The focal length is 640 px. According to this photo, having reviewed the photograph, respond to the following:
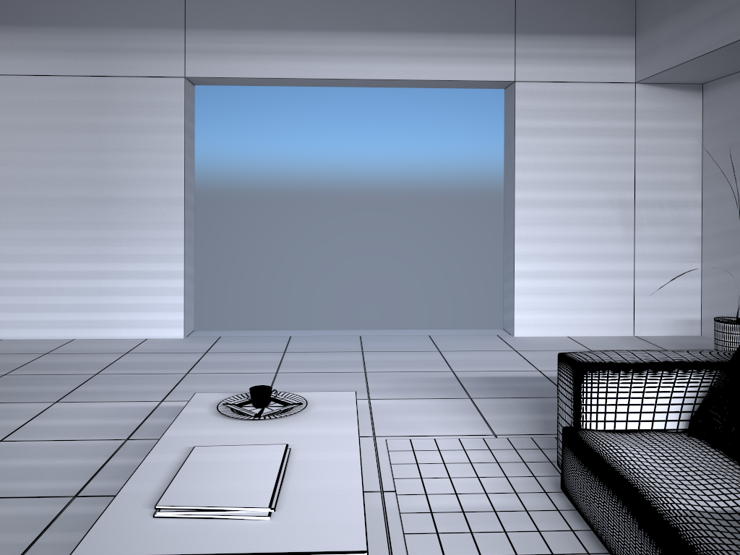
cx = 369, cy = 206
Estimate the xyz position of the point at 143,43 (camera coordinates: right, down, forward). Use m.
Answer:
(-1.92, -1.38, 5.39)

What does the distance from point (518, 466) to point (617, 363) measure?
0.71 meters

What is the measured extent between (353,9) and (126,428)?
376 centimetres

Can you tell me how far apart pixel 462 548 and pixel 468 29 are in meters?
4.34

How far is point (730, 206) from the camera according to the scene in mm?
5209

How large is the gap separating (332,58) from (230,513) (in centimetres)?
440

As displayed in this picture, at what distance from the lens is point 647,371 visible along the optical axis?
7.96ft

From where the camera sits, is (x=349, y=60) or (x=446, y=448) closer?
(x=446, y=448)

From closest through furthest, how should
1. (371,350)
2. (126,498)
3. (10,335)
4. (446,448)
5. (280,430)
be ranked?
1. (126,498)
2. (280,430)
3. (446,448)
4. (371,350)
5. (10,335)

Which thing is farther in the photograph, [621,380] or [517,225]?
[517,225]

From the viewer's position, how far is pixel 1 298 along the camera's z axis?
17.6 feet

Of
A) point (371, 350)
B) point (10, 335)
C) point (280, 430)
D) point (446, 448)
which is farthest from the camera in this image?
point (10, 335)

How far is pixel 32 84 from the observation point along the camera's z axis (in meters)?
5.35

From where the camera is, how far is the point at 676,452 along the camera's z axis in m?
2.20

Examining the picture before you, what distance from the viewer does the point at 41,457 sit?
2879 millimetres

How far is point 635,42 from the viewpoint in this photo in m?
5.58

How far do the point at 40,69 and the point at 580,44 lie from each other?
4624 mm

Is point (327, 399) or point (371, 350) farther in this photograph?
point (371, 350)

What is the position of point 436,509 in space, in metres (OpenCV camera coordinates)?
(0.25, 1.14, 2.40)

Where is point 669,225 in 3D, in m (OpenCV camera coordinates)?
(2.64, 0.16, 5.60)

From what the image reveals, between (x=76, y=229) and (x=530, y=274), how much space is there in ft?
12.8

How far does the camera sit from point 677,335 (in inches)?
221

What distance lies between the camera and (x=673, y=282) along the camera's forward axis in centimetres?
561
